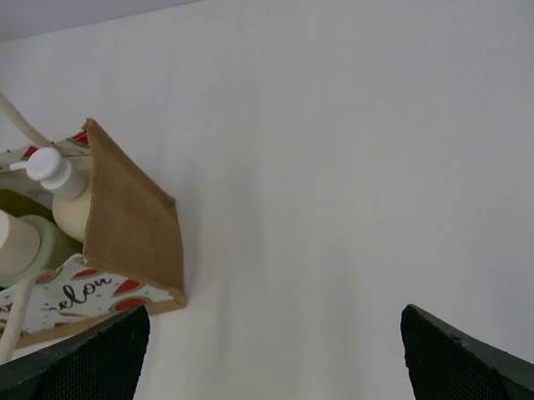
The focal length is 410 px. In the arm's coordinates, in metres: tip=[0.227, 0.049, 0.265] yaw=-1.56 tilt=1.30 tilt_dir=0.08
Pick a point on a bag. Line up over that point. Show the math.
Bag: pixel (131, 223)
Spot straight below the gripper: (337, 386)
Gap right in the picture ≈ -0.171 m
Gap up in the picture ≈ 0.134 m
Picture right, in the arm's axes = (cos(yaw), sin(yaw)) = (cos(-1.56), sin(-1.56)) = (0.011, -1.000)
Picture up, in the arm's axes = (-sin(yaw), cos(yaw)) = (1.000, 0.011)
Move = gap right × picture right + gap up × picture up = -0.171 × (0.011, -1.000) + 0.134 × (1.000, 0.011) = (0.132, 0.172) m
Target = tip + move = (0.227, 0.049) + (0.132, 0.172) = (0.359, 0.221) m
Distance to move = √(0.132² + 0.172²) = 0.217 m
Lined up already (within 0.02 m)? 0.217 ≥ 0.02, so no
